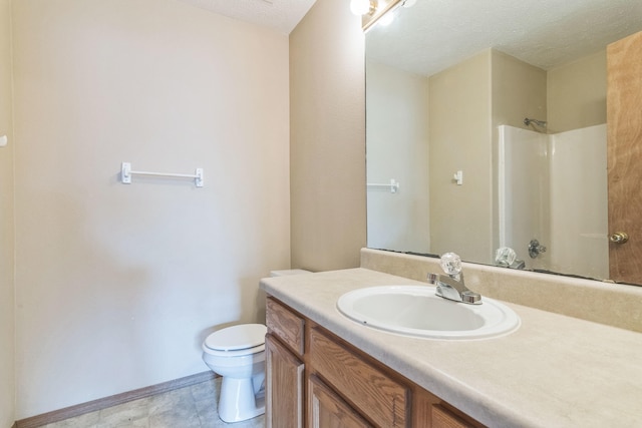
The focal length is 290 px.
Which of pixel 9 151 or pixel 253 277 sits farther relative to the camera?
pixel 253 277

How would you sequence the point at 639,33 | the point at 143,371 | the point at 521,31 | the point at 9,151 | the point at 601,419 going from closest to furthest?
the point at 601,419, the point at 639,33, the point at 521,31, the point at 9,151, the point at 143,371

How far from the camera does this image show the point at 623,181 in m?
0.71

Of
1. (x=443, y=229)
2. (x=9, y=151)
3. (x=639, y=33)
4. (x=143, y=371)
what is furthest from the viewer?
(x=143, y=371)

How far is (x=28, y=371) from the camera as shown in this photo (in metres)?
1.49

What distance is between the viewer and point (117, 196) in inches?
66.0

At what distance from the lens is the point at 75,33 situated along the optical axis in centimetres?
158

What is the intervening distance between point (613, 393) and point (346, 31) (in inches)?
70.2

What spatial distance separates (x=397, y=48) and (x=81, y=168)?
69.2 inches

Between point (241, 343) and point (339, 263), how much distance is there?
681 mm

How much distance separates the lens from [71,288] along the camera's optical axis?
1.58 m

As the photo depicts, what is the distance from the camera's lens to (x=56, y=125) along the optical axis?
1.54 meters

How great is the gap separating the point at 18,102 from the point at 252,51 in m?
1.34

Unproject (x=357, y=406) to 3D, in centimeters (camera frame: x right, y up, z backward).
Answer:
(9, -46, -69)

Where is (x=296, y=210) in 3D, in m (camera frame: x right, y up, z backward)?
(-0.18, 0.02, -2.15)

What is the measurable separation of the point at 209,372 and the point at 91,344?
2.27 feet

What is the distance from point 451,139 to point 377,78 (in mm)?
543

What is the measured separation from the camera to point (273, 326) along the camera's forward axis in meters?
1.14

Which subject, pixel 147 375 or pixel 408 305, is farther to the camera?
pixel 147 375

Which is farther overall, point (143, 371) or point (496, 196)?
point (143, 371)

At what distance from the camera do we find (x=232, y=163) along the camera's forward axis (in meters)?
2.01

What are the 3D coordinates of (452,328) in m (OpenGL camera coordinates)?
(0.40, -0.34, -0.88)

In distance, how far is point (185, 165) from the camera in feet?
6.07
